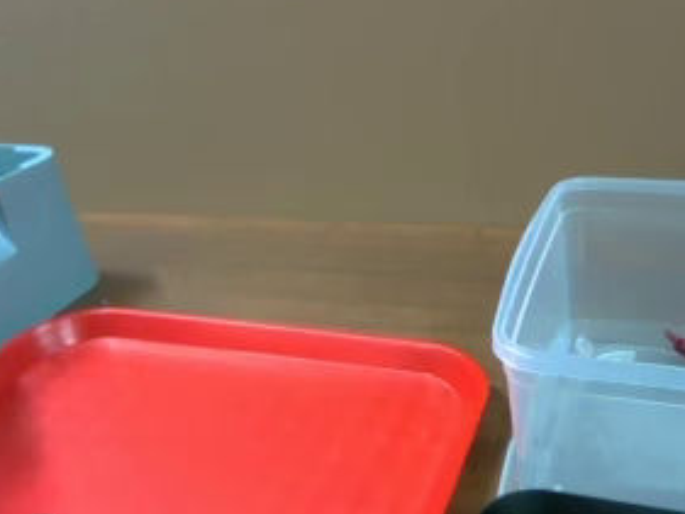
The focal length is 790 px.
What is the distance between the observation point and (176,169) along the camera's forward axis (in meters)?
0.71

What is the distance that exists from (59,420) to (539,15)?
40.4 centimetres

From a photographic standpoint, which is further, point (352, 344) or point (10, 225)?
point (10, 225)

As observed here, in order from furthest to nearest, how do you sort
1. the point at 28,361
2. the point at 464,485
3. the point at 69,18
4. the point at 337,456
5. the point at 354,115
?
the point at 69,18 → the point at 354,115 → the point at 28,361 → the point at 337,456 → the point at 464,485

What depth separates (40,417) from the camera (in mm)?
458

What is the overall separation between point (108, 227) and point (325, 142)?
205mm

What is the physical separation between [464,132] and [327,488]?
0.33 meters

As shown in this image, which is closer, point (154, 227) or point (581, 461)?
point (581, 461)

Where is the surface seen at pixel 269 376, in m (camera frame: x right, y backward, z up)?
(-0.040, -0.465, -0.069)

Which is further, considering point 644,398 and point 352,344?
point 352,344

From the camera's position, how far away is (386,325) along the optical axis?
19.97 inches

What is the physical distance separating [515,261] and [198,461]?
7.40 inches

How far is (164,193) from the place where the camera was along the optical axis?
2.381 ft

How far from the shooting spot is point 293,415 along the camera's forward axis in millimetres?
428

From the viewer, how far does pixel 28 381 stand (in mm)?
494

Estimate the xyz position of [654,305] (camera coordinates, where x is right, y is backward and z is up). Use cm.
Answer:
(17.4, -42.2, -2.7)

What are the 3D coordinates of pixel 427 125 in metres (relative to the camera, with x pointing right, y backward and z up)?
(0.068, -0.615, 0.102)

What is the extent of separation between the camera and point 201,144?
2.268ft

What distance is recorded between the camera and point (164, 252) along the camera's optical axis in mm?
648

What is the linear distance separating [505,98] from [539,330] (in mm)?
276

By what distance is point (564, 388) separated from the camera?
10.57 inches

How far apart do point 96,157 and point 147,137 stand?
0.06 meters

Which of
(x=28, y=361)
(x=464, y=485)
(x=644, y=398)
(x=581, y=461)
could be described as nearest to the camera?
(x=644, y=398)
